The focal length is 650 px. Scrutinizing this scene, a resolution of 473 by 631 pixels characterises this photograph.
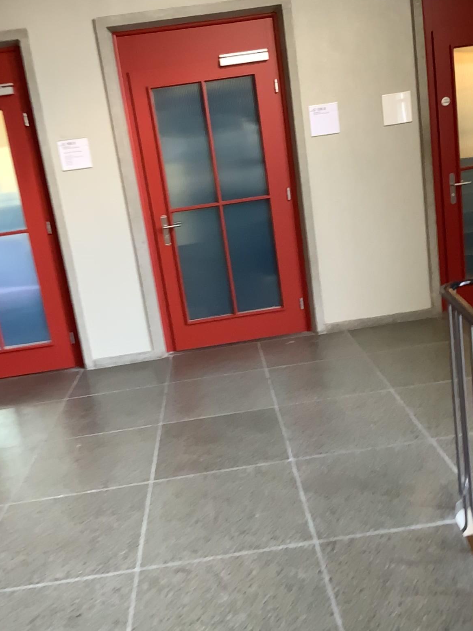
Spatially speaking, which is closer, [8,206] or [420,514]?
[420,514]

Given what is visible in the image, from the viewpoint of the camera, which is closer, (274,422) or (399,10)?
(274,422)

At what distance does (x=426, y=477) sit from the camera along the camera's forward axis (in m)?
2.84

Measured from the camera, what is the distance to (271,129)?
477 centimetres

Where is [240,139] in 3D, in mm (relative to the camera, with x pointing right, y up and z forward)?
(32, 1309, 4815)

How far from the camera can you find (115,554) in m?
2.62

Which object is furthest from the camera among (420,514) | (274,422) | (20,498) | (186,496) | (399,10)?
(399,10)

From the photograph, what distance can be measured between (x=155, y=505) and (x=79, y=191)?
104 inches

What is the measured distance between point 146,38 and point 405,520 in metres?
3.68

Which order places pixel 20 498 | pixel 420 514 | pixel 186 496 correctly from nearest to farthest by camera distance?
pixel 420 514 → pixel 186 496 → pixel 20 498

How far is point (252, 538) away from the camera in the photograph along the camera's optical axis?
2.59 metres

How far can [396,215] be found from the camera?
494 centimetres

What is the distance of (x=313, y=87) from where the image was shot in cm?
466

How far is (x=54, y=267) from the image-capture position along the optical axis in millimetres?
4876

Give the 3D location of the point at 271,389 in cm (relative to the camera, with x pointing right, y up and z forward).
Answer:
(22, -47, 411)

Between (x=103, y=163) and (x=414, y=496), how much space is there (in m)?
3.21

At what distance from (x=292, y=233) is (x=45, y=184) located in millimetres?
1853

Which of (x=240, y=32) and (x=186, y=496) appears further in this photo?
(x=240, y=32)

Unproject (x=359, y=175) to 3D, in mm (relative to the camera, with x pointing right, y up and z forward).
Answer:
(922, 1045, 4843)

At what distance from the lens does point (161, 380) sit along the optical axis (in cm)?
454

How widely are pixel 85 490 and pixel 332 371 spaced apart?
6.03ft

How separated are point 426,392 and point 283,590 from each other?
1.80m

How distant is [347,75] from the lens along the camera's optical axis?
4669mm
